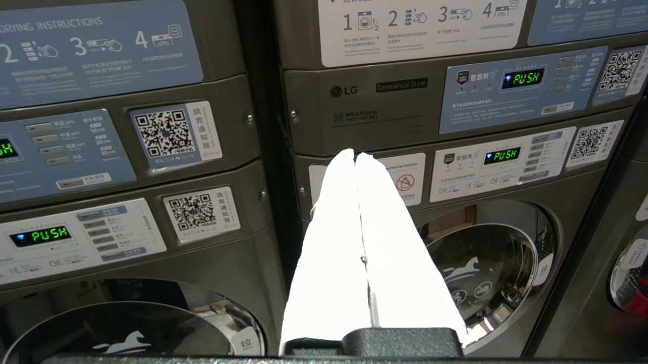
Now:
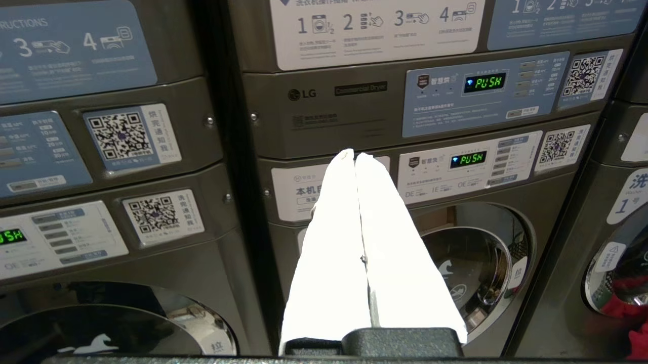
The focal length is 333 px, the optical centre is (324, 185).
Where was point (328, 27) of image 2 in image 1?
[373, 24]
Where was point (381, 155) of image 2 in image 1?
[417, 152]
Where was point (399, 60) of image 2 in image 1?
[440, 56]
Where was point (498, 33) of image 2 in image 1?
[539, 28]
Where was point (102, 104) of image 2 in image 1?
[148, 102]
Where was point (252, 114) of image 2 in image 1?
[292, 111]
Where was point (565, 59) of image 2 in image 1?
[603, 54]
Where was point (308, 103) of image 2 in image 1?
[349, 100]
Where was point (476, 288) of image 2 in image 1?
[500, 286]
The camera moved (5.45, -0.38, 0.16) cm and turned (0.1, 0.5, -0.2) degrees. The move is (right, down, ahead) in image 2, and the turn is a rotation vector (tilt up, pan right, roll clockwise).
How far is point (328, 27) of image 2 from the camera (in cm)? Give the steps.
Match in image 1: (373, 24)
Lens distortion: small
Corrected for the turn = (373, 24) rotated by (-0.1, -0.5, 0.2) degrees = (371, 25)
Shift in x = 371 - 328 = 43 px
Pixels from centre = 371 - 324 = 47 px
Depth = (focal length * move right - pixels from centre * move ahead) / shift = (333 * 5.45 - 47 * 0.16) / 43 = (1814.85 - 7.52) / 43 = 1807.33 / 43 = 42.0 cm
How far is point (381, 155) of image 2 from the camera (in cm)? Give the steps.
Match in image 1: (417, 152)
Lens distortion: small
Corrected for the turn = (417, 152) rotated by (-0.1, -0.5, 0.2) degrees = (414, 153)
Shift in x = 414 - 381 = 33 px
Pixels from centre = 414 - 324 = 90 px
Depth = (focal length * move right - pixels from centre * move ahead) / shift = (333 * 5.45 - 90 * 0.16) / 33 = (1814.85 - 14.4) / 33 = 1800.45 / 33 = 54.6 cm
